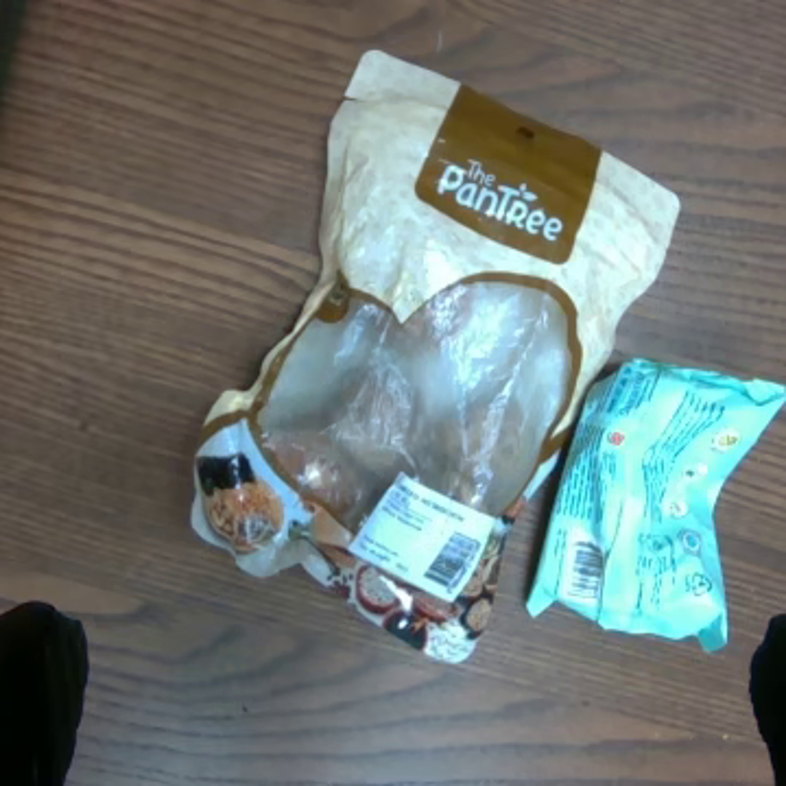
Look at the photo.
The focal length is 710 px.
Sweeping the gripper from the image's right edge toward its left edge, which object does it meet first, the beige snack pouch at [374, 461] or the teal packet at [675, 422]?
the teal packet

Which way would you flick the teal packet at [675, 422], right or left from the camera's view, to shrink its gap to the beige snack pouch at [374, 461]?
left

